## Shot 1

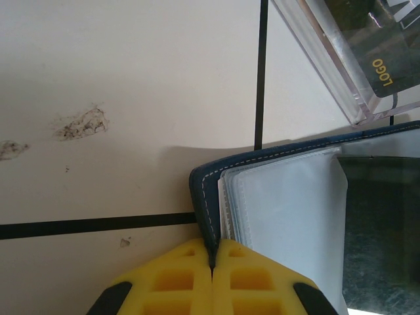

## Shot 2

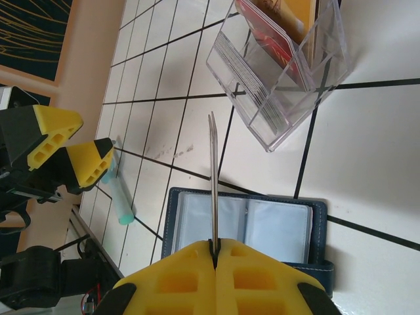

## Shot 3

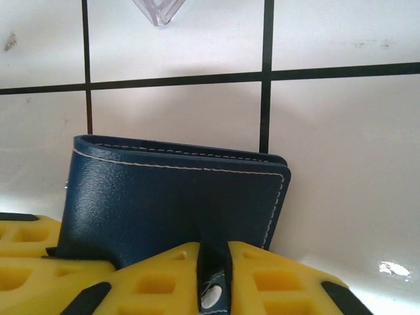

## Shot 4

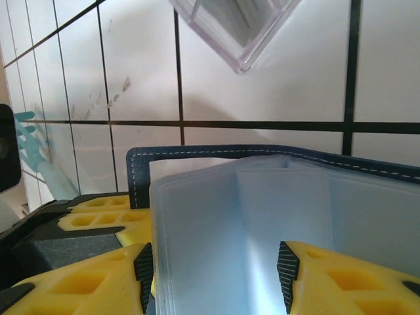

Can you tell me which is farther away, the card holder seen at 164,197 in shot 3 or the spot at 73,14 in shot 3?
spot at 73,14 in shot 3
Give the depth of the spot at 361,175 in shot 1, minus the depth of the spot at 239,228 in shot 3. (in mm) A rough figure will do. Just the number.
24
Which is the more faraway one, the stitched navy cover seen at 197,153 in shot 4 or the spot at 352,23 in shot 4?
stitched navy cover seen at 197,153 in shot 4
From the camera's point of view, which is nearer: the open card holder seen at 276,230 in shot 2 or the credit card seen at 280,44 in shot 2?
credit card
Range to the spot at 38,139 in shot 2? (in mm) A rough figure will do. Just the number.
224
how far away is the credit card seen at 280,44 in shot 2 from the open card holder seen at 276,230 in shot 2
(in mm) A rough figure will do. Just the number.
143
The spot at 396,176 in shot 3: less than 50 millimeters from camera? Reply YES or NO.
NO
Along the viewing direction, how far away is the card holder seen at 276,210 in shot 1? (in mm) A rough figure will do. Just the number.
100
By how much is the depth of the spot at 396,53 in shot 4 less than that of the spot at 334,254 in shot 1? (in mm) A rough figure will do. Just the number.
29
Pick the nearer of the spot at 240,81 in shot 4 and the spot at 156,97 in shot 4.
spot at 240,81 in shot 4
